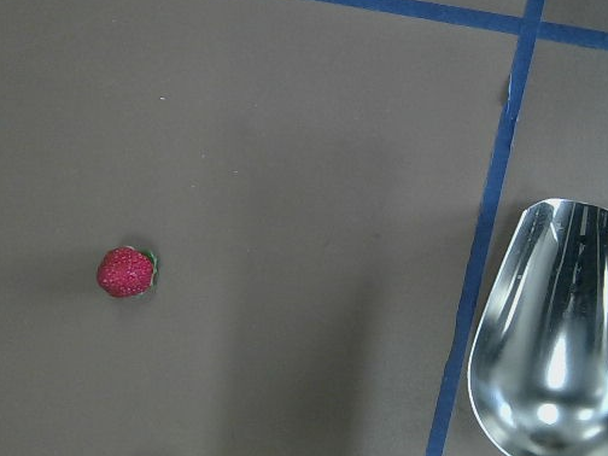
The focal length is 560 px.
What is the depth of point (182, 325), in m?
0.36
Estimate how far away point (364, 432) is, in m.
0.35
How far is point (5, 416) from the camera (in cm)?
37.5
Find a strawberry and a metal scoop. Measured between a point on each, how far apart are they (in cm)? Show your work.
Strawberry: pixel (127, 272), depth ≈ 33.5 cm
Metal scoop: pixel (561, 357), depth ≈ 31.0 cm
Offset in the image plane ≈ 25.6 cm
Depth offset = 33.5 − 31.0 = 2.5 cm
Total distance = √(offset in the image plane² + depth offset²) = √(25.6² + 2.5²) = 25.7 cm
